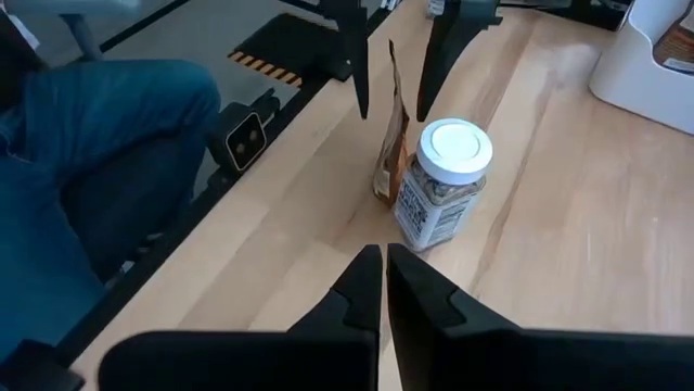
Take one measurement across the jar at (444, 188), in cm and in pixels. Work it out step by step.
Actual size ≈ 5.3 cm
Edge pixels: (405, 170), (475, 202)
Apparent size = √((475 − 405)² + (202 − 170)²) = 77 px
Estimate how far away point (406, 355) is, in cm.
8.1
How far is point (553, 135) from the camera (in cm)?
36.3
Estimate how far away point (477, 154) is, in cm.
20.9
